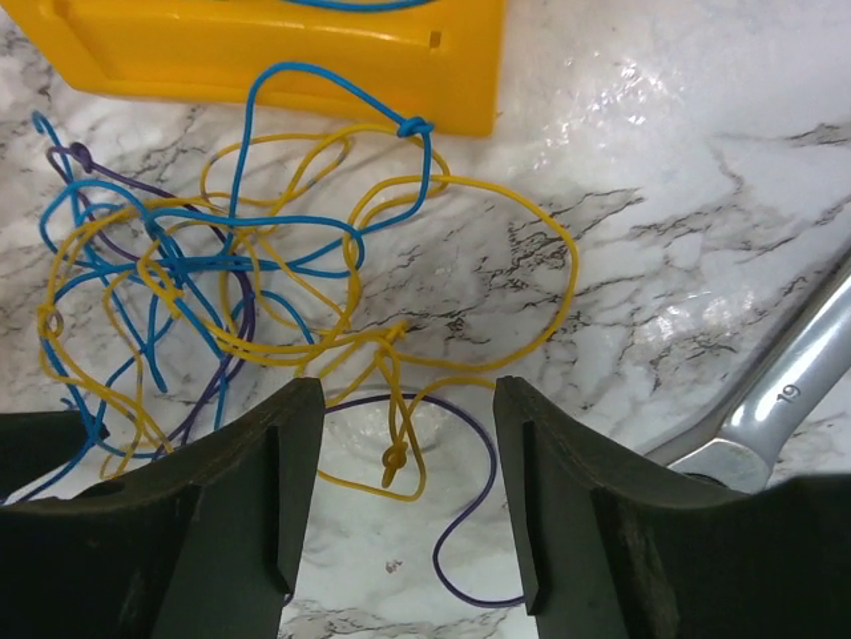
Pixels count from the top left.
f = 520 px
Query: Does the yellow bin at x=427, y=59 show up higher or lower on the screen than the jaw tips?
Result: Higher
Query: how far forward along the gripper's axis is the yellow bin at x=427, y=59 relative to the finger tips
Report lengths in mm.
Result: 36 millimetres
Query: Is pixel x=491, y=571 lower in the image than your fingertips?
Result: Yes
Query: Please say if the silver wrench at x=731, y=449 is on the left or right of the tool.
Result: Right
